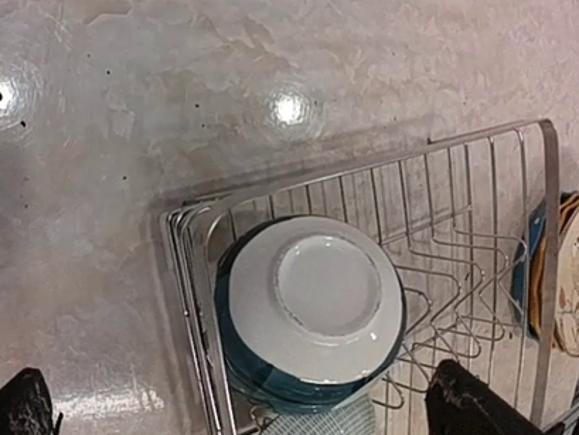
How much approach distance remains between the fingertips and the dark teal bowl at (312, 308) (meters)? 0.106 m
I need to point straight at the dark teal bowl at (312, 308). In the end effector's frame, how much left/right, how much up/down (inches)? right 1.4 in / down 3.1 in
